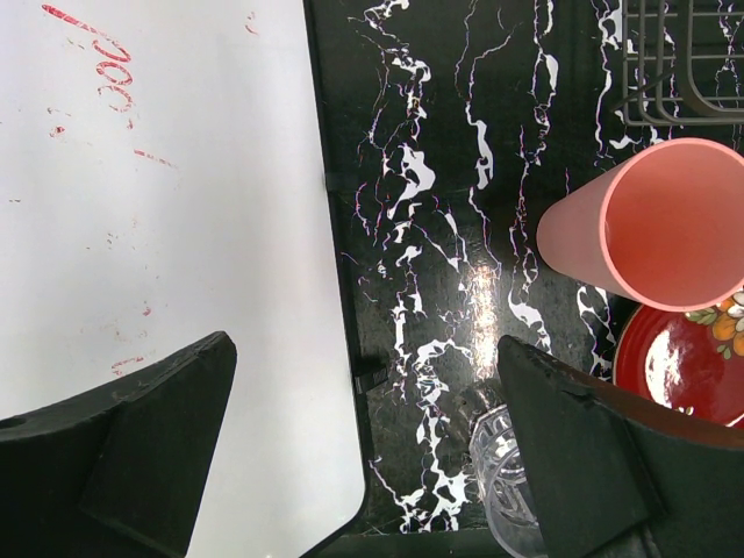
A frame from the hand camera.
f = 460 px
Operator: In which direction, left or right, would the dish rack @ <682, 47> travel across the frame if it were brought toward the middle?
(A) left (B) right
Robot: A
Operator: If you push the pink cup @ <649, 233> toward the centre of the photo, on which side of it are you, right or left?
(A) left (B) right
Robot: B
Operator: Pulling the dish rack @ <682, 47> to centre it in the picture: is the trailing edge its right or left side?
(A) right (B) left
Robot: A
